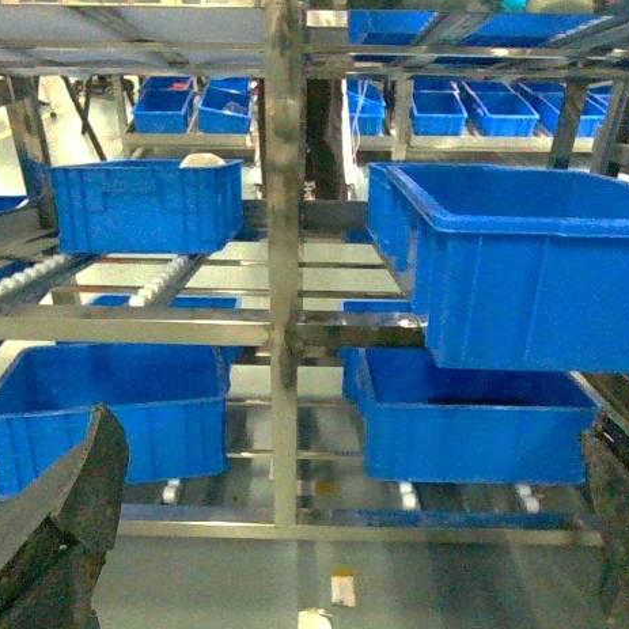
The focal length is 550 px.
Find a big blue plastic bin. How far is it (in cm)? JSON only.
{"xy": [450, 425], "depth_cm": 99.7}
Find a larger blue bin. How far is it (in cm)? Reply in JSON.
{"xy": [537, 269], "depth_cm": 54.9}
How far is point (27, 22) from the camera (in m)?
0.694
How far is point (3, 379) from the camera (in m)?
1.050
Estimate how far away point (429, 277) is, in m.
0.656
